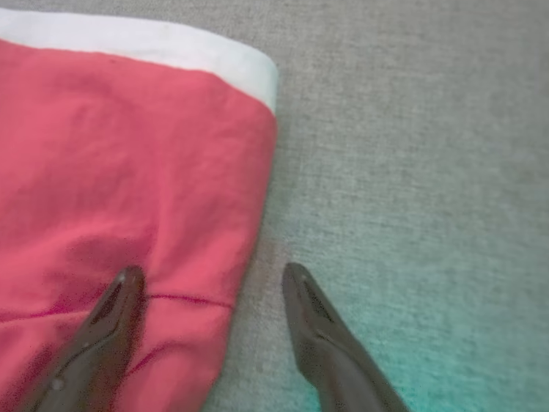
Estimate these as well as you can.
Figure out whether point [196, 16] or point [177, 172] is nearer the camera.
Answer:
It looks like point [177, 172] is nearer.
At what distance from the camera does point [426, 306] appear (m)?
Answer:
I'd say 0.098 m.
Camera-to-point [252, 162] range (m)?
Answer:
It's roughly 0.101 m from the lens.
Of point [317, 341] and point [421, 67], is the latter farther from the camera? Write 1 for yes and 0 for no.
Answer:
1
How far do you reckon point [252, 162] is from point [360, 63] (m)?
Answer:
It comes to 0.062 m.
